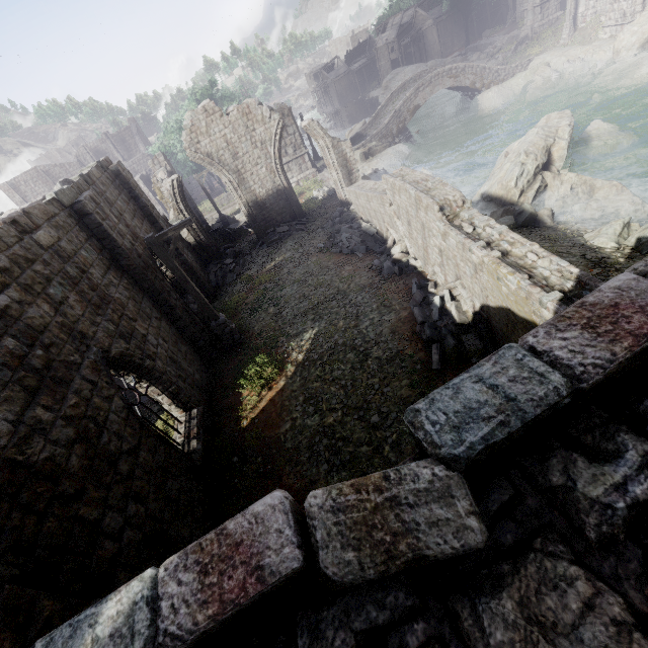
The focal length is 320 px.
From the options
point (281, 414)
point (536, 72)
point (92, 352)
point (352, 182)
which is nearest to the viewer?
point (92, 352)

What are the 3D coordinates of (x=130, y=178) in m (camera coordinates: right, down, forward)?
(-8.28, -6.20, 13.83)

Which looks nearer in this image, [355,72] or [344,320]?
[344,320]

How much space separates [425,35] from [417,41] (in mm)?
2902

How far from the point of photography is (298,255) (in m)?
16.8

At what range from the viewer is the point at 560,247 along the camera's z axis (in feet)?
34.0

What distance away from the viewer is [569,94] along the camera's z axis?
995 inches

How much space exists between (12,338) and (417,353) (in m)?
7.97

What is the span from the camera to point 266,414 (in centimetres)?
901

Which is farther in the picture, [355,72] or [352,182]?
[355,72]

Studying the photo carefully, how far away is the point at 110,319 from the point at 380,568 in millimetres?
8498

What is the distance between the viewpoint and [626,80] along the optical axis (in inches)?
874

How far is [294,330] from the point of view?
38.0 ft

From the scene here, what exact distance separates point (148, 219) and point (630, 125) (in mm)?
27160

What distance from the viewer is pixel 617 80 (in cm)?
2267

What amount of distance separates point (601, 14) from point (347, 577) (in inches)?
1850

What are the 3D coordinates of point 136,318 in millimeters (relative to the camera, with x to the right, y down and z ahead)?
(-5104, -151, 8805)

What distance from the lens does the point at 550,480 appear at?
1.18 metres

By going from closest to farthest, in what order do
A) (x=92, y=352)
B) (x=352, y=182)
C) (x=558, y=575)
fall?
(x=558, y=575) → (x=92, y=352) → (x=352, y=182)

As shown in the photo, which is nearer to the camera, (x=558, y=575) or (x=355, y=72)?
(x=558, y=575)

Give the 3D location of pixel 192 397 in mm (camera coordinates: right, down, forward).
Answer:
(-3728, 2087, 9211)

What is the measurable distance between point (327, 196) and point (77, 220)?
60.6 ft

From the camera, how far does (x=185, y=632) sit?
1052 millimetres
